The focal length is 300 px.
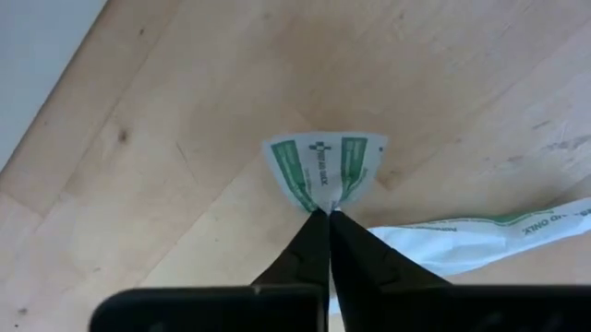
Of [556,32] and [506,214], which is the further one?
[506,214]

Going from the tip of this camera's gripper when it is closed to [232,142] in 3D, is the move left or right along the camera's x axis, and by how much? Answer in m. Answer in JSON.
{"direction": "left", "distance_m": 0.033}

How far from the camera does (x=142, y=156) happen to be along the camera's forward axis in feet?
0.348

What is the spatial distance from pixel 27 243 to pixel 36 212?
0.061 feet

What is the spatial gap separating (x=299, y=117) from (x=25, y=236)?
0.126 metres

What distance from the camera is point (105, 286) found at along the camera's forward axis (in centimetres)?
13.4

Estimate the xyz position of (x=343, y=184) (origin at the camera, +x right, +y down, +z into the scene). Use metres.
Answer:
(0.016, 0.006, 0.105)

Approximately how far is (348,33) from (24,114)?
0.364 feet

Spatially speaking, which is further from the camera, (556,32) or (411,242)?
(411,242)

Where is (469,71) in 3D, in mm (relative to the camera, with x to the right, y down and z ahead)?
(52, -30, 90)

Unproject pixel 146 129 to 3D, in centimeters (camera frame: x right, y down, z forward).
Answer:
(-5.2, -1.3, 10.2)

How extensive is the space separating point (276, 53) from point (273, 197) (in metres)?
0.050

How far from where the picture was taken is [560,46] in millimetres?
86

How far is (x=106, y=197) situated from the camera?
0.375ft

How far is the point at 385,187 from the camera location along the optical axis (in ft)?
0.352

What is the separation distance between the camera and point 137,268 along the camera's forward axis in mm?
129

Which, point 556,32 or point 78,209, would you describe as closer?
point 556,32

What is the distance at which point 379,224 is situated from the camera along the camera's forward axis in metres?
0.114

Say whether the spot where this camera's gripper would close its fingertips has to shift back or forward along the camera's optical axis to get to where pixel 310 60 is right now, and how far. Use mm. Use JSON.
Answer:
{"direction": "back", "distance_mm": 19}

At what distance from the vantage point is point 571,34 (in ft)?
0.279

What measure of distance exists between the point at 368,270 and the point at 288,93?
58 millimetres

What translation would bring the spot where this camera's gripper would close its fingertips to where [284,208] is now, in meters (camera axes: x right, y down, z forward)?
(-0.015, -0.004, 0.003)

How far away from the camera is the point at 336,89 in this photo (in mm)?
94

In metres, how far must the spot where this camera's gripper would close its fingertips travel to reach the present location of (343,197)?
0.011

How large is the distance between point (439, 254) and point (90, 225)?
0.140 metres
